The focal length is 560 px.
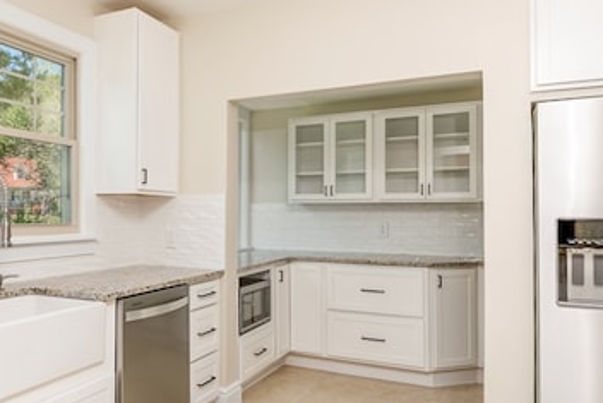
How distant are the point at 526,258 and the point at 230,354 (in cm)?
171

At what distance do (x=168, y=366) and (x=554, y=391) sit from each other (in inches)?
67.3

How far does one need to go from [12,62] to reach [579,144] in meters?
2.70

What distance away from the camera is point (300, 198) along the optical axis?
4.84 meters

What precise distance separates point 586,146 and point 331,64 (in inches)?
50.9

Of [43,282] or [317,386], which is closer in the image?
[43,282]

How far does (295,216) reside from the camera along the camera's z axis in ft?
16.7

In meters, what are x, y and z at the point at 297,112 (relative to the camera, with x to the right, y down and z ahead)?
(-0.06, -0.81, 5.11)

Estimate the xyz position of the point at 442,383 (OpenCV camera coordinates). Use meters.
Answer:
(0.96, 1.28, 4.18)

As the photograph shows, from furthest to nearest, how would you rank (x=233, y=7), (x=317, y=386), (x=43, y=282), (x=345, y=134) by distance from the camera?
(x=345, y=134)
(x=317, y=386)
(x=233, y=7)
(x=43, y=282)

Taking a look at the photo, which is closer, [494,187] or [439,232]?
[494,187]

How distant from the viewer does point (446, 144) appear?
449cm

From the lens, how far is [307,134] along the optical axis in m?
4.85

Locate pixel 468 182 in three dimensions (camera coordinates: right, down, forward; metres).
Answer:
(1.20, -0.14, 4.42)

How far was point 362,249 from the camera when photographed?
16.1 feet

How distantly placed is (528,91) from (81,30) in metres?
2.38

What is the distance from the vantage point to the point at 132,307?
2464 millimetres

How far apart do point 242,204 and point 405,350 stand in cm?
189

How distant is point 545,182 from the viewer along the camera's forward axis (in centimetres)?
259

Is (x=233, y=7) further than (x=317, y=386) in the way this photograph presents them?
No

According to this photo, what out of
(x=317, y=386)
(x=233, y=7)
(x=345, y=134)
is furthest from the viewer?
(x=345, y=134)

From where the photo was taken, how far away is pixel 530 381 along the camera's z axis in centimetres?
283

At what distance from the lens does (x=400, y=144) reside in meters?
4.63
